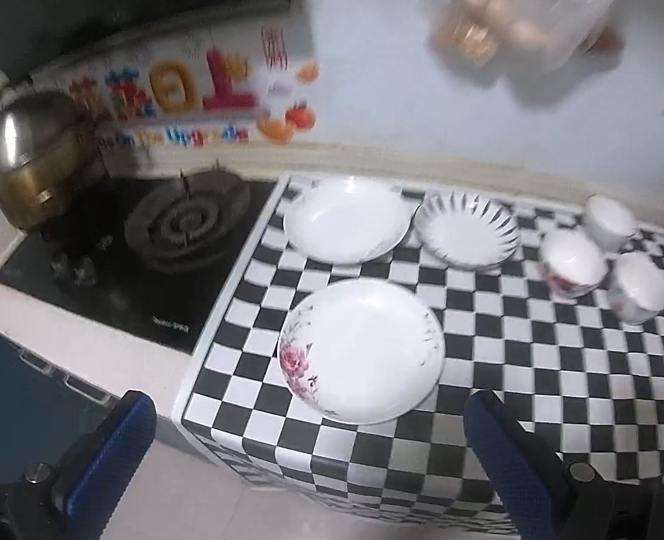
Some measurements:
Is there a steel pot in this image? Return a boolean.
true
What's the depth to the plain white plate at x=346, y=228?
roughly 62.2cm
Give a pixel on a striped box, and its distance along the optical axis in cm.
no striped box visible
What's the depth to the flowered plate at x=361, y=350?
roughly 46.8cm
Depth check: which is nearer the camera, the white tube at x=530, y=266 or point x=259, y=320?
no white tube in view
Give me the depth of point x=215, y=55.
roughly 60.1cm
